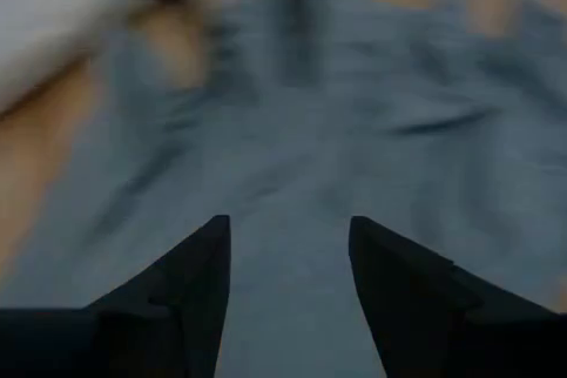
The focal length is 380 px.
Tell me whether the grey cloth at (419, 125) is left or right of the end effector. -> right
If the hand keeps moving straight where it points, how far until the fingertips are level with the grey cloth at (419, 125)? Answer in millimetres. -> 142
